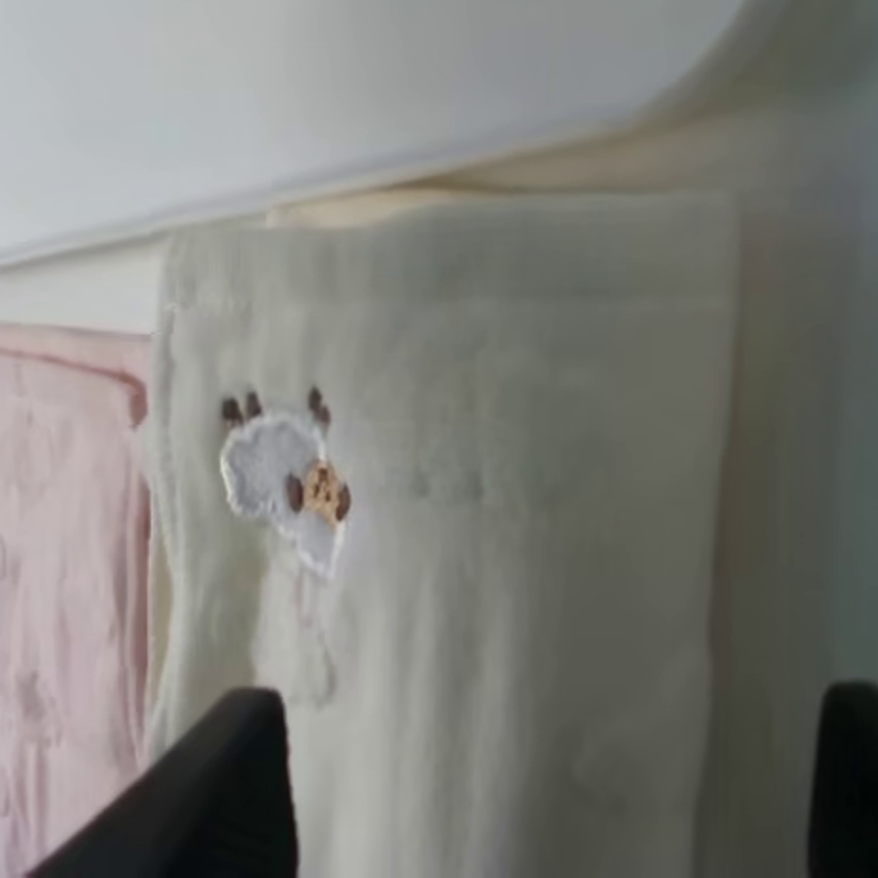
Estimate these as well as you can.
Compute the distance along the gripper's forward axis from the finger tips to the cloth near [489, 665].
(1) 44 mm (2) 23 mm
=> (1) 44 mm
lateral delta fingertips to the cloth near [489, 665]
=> 5 mm left
